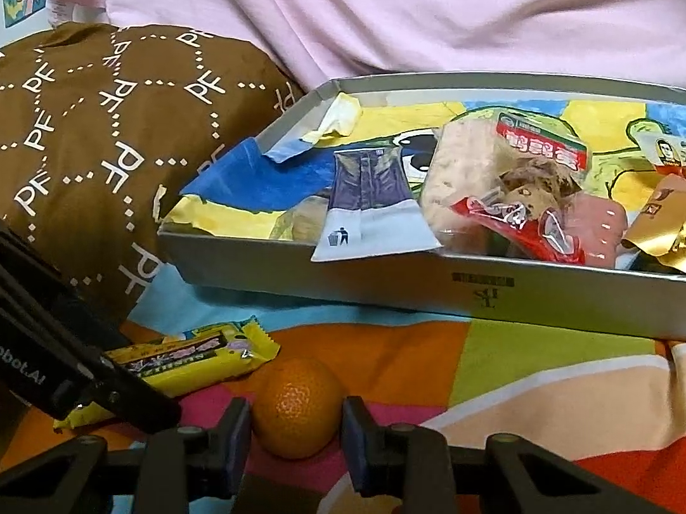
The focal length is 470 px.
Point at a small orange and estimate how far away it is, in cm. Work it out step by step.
Position in the image: (296, 406)
Edge pixels: (285, 458), (309, 358)
Span in the image = √((309 − 285)² + (458 − 358)²) = 103 px
Physical span ≈ 3.4 cm
Distance = focal length × physical span / span in the image = 470 × 3.4 / 103 = 15.5 cm
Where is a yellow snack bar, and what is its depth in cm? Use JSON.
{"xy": [208, 355], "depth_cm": 20.2}
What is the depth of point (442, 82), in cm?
35.6
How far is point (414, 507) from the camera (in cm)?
6.7
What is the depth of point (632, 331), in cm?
14.7
